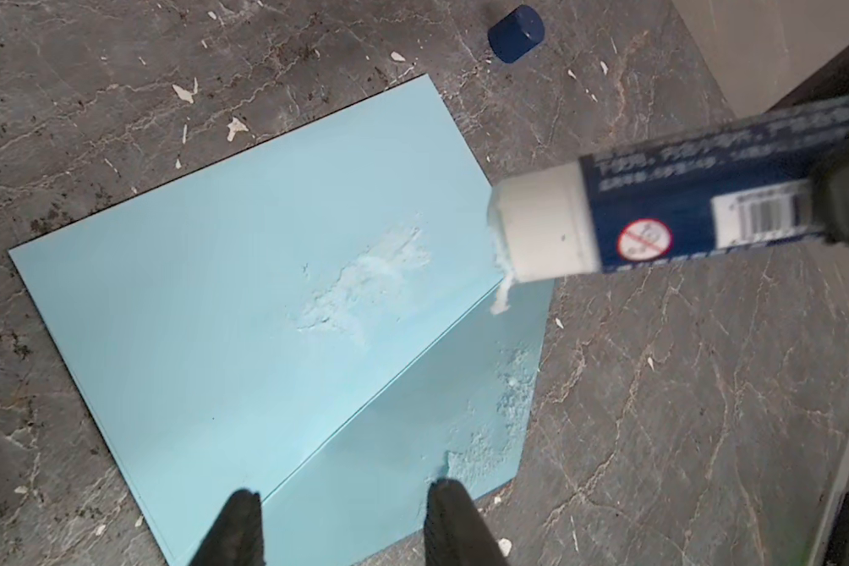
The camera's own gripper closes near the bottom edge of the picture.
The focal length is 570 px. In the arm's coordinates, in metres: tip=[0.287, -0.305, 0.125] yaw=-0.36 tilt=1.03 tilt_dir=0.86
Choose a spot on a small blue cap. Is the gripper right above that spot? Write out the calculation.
Small blue cap: at (513, 33)
Spot straight below the gripper: (166, 521)
Gap right in the picture ≈ 0.172 m
Gap up in the picture ≈ 0.244 m
Picture right, in the arm's axes = (cos(yaw), sin(yaw)) = (cos(-0.36), sin(-0.36)) = (0.936, -0.352)
Picture up, in the arm's axes = (-sin(yaw), cos(yaw)) = (0.352, 0.936)
Move = gap right × picture right + gap up × picture up = 0.172 × (0.936, -0.352) + 0.244 × (0.352, 0.936) = (0.247, 0.168) m
New position = tip + move = (0.287, -0.305) + (0.247, 0.168) = (0.534, -0.137) m
Distance to move = √(0.247² + 0.168²) = 0.299 m
Lined up (within 0.02 m)? 0.299 ≥ 0.02, so no
